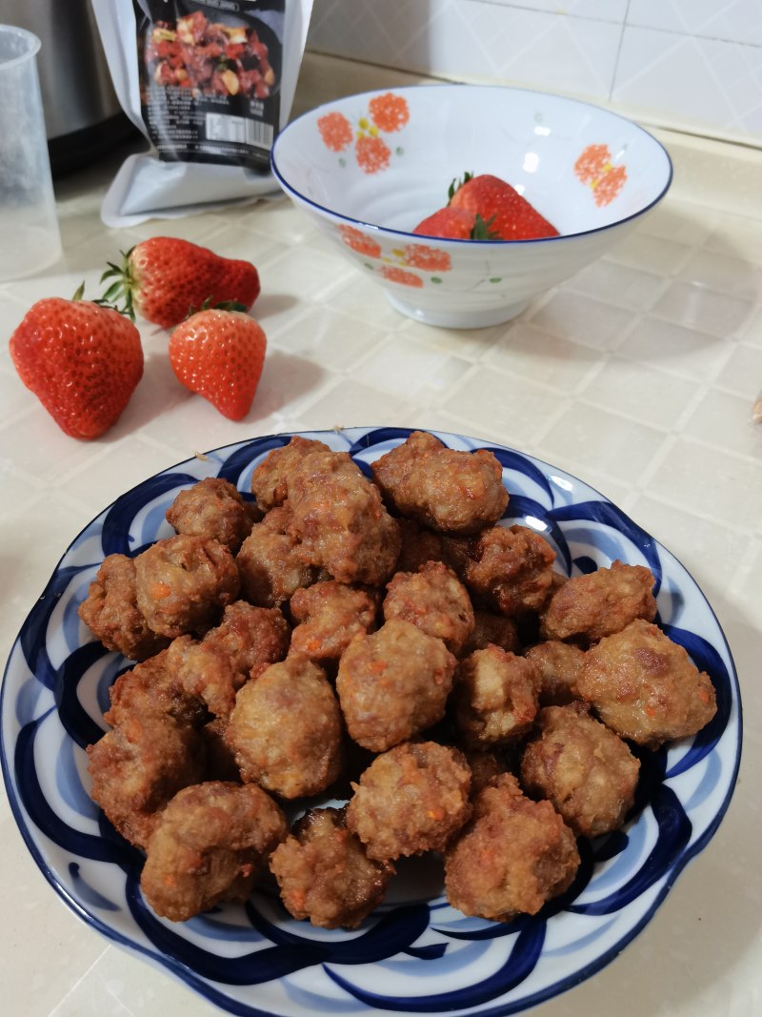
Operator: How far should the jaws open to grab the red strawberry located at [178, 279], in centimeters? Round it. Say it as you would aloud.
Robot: Three centimetres
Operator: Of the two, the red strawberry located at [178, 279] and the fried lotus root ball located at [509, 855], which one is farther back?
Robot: The red strawberry
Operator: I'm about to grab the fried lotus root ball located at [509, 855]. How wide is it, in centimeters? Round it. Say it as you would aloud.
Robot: Three centimetres
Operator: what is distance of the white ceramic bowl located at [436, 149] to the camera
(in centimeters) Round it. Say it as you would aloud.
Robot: Fifty-seven centimetres
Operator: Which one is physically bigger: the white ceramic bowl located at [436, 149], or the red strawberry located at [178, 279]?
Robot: The white ceramic bowl
